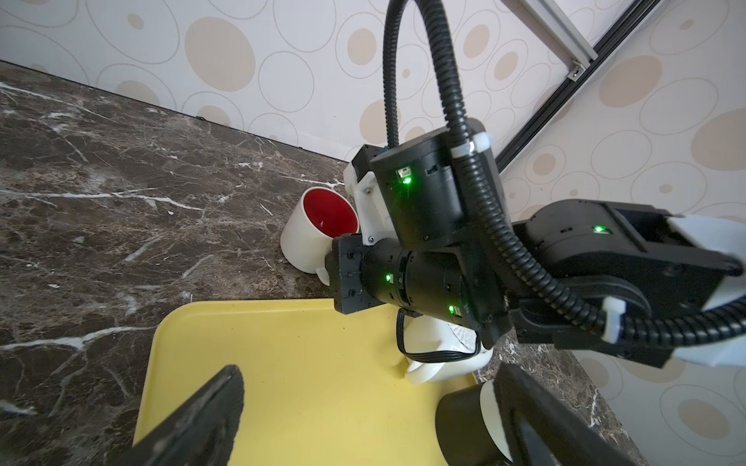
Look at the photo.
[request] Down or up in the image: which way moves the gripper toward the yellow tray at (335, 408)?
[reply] down
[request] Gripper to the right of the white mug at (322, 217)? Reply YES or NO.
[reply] YES
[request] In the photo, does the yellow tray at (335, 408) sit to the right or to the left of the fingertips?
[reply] left
